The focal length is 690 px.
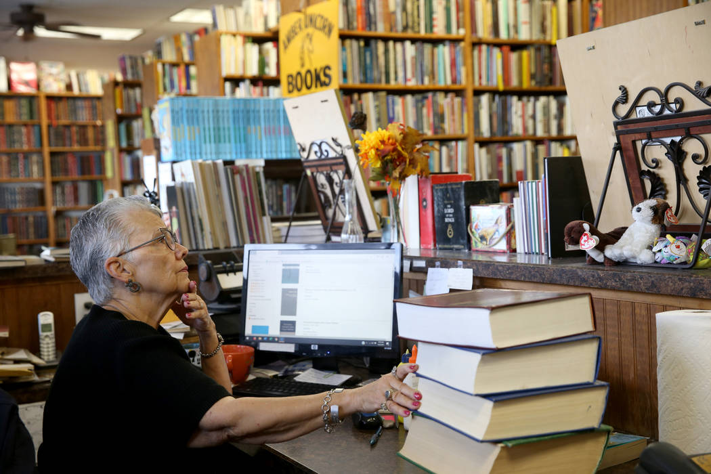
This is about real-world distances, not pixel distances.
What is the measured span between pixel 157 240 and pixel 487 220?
97 centimetres

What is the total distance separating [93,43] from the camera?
8.45m

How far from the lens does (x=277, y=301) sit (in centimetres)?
199

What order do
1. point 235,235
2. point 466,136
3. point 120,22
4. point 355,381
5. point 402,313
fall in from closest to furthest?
point 402,313
point 355,381
point 235,235
point 466,136
point 120,22

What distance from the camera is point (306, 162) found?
2828mm

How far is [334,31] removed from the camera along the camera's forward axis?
384cm

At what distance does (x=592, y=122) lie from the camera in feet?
5.59

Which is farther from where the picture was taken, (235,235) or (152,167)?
(152,167)

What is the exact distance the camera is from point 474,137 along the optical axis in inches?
192

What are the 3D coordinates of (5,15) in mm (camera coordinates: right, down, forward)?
(-3679, -2326, 7250)

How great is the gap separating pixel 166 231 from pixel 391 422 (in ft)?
2.11

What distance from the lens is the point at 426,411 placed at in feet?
3.77

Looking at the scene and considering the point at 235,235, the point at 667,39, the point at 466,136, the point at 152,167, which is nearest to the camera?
the point at 667,39

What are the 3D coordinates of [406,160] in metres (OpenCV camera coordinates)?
(0.16, -0.25, 2.22)

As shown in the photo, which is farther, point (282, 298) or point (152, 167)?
point (152, 167)

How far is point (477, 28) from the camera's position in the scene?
15.8 feet

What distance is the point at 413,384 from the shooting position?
148 centimetres

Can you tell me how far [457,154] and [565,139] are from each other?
0.89m

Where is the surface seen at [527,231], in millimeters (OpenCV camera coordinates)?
(468, -16, 1881)

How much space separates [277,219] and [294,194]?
3.29 ft

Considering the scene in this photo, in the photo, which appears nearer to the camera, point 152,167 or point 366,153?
point 366,153

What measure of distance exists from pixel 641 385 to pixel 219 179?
2.11 m

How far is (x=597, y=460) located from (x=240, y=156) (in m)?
3.02
